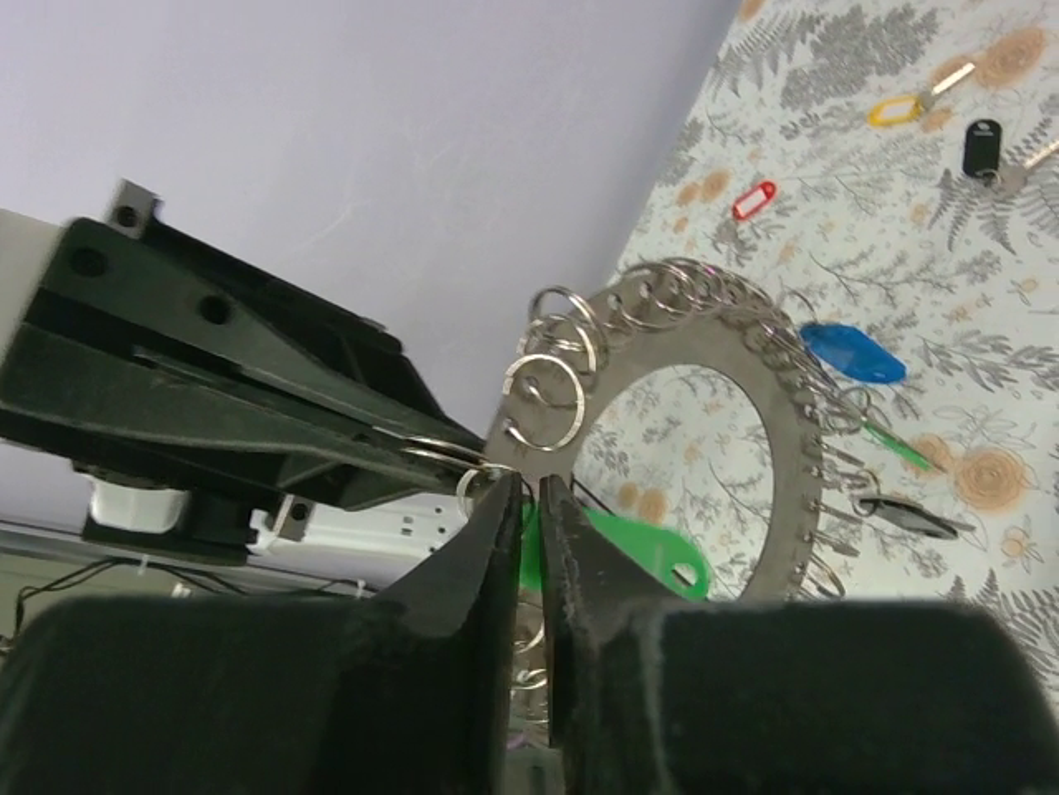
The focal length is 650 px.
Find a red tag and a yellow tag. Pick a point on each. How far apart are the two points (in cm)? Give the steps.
Red tag: pixel (752, 202), depth ≈ 64.0 cm
Yellow tag: pixel (902, 108), depth ≈ 52.7 cm
Gap across the image ≈ 9.8 cm
Depth gap = 64.0 - 52.7 = 11.3 cm
Distance = sqrt(gap across the image^2 + depth gap^2) = sqrt(9.8^2 + 11.3^2) = 15.0 cm
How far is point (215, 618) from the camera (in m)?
0.034
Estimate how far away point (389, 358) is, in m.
0.215
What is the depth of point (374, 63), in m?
0.692
